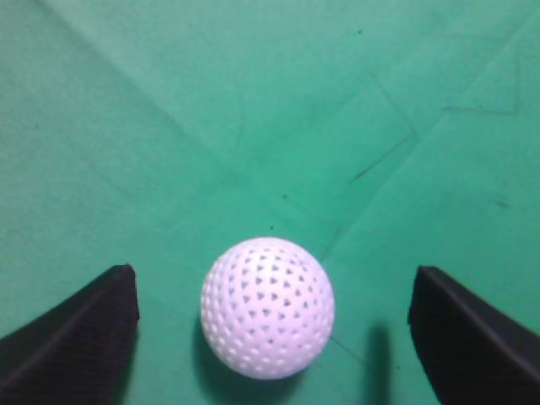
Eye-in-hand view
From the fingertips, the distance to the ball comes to 1.4 cm.
